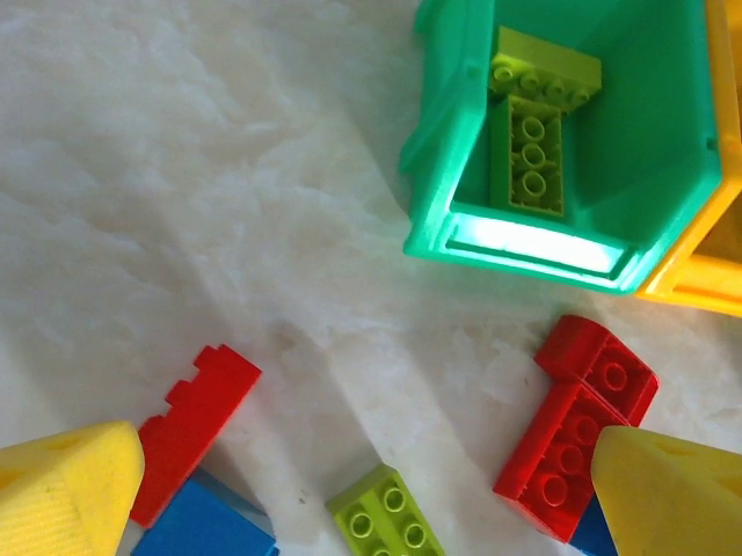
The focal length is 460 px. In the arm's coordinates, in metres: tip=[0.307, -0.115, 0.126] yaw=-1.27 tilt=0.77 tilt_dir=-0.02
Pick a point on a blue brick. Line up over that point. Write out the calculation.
Blue brick: pixel (210, 527)
Going straight down, the gripper lands at: (288, 425)
Gap right in the picture ≈ -0.029 m
Gap up in the picture ≈ -0.032 m
Picture right, in the arm's axes = (cos(yaw), sin(yaw)) = (cos(-1.27), sin(-1.27)) = (0.296, -0.955)
Picture up, in the arm's axes = (-sin(yaw), cos(yaw)) = (0.955, 0.296)
Move = gap right × picture right + gap up × picture up = -0.029 × (0.296, -0.955) + (-0.032) × (0.955, 0.296) = (-0.039, 0.018) m
Target = tip + move = (0.307, -0.115) + (-0.039, 0.018) = (0.268, -0.097) m
Distance to move = √((-0.039)² + 0.018²) = 0.043 m
Lined up before moving (within 0.02 m)? 0.043 ≥ 0.02, so no
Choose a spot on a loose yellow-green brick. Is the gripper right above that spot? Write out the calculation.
Loose yellow-green brick: pixel (388, 522)
Going straight down, the gripper lands at: (288, 425)
Gap right in the picture ≈ 0.040 m
Gap up in the picture ≈ -0.036 m
Picture right, in the arm's axes = (cos(yaw), sin(yaw)) = (cos(-1.27), sin(-1.27)) = (0.296, -0.955)
Picture up, in the arm's axes = (-sin(yaw), cos(yaw)) = (0.955, 0.296)
Move = gap right × picture right + gap up × picture up = 0.040 × (0.296, -0.955) + (-0.036) × (0.955, 0.296) = (-0.023, -0.049) m
Target = tip + move = (0.307, -0.115) + (-0.023, -0.049) = (0.284, -0.164) m
Distance to move = √((-0.023)² + (-0.049)²) = 0.054 m
Lined up (within 0.02 m)? 0.054 ≥ 0.02, so no
